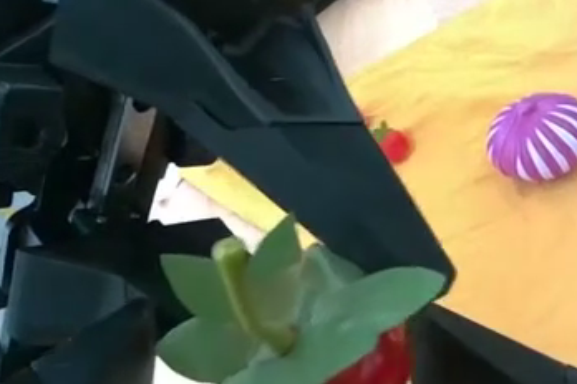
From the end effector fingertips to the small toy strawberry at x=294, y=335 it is 3.5 cm.
